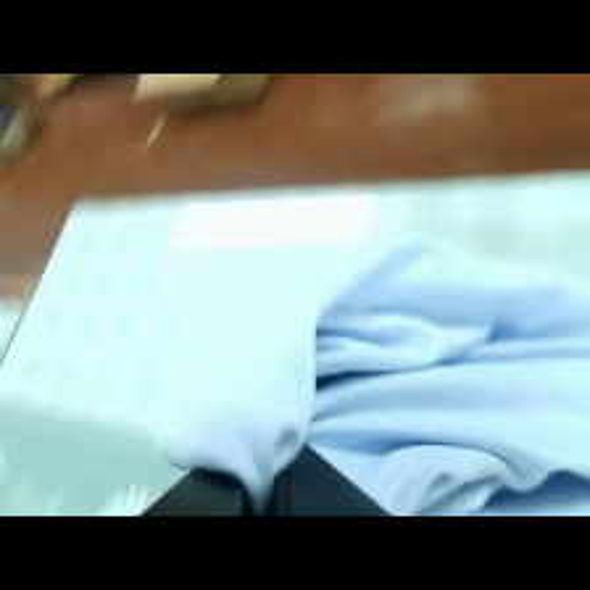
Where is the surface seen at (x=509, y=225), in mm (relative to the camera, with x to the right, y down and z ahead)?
(244, -99, 583)

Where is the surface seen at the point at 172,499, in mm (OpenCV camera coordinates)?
(-19, 39, 139)

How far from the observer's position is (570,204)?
56.2 centimetres

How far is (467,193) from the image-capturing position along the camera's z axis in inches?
24.58

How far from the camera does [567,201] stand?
56.4 cm

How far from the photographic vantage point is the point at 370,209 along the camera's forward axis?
67.8 cm

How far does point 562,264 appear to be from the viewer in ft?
1.768

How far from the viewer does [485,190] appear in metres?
0.614

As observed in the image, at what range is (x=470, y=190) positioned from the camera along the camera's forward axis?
0.625 meters

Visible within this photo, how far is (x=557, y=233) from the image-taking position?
55.5 centimetres

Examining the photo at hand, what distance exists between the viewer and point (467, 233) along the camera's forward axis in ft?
1.979
